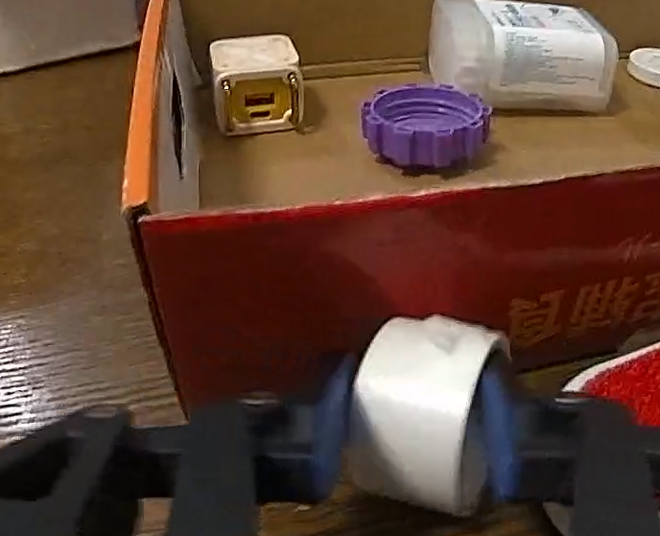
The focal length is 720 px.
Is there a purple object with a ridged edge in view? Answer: Yes, there is.
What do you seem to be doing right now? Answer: I seem to be moving a white ring-shaped object into or out of a box with other small items in it.
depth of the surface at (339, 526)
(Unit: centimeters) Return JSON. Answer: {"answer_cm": 16.7}
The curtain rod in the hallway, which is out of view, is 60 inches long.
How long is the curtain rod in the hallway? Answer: The curtain rod in the hallway is 60 inches long.
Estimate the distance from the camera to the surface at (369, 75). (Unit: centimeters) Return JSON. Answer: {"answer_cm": 37.0}
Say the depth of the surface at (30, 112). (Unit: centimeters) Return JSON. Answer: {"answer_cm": 35.1}
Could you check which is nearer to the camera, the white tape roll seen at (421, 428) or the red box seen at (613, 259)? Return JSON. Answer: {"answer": "white tape roll"}
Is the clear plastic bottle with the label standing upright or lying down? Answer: The bottle is lying on its side.
